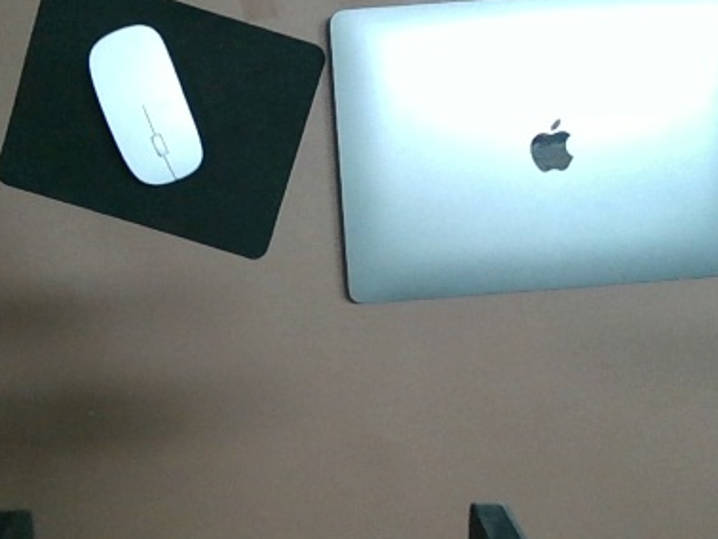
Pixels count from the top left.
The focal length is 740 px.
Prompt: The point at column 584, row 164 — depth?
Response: 0.54 metres

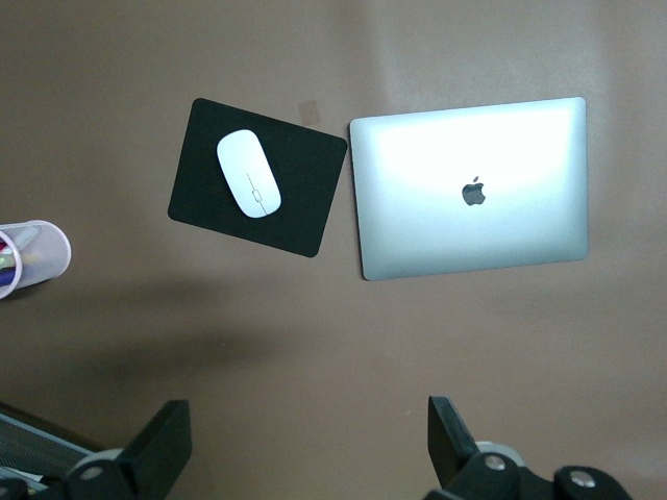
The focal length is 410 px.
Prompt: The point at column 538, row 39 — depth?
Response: 0.51 metres

